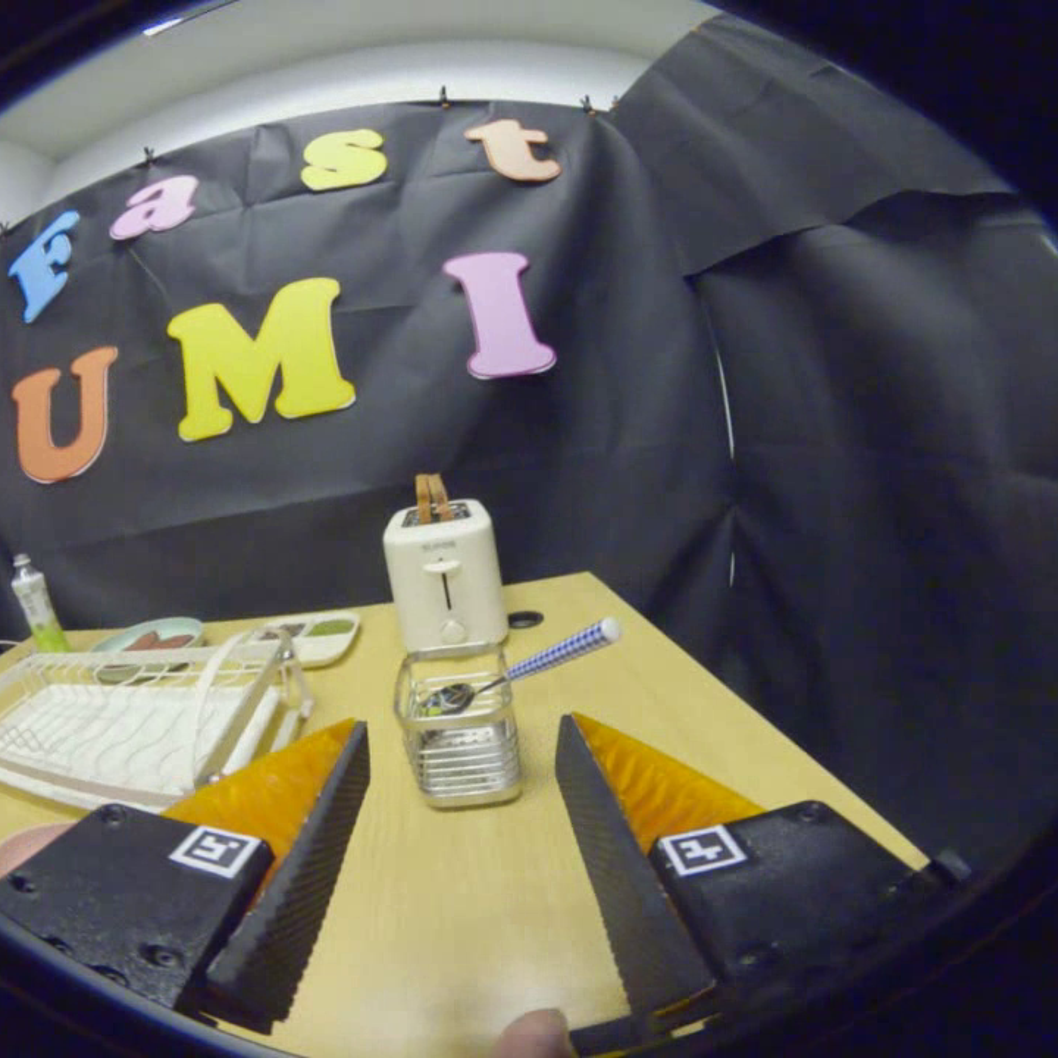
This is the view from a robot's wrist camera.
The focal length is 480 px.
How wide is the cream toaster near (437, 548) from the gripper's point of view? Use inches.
4.5 inches
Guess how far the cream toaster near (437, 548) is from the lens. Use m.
0.477 meters
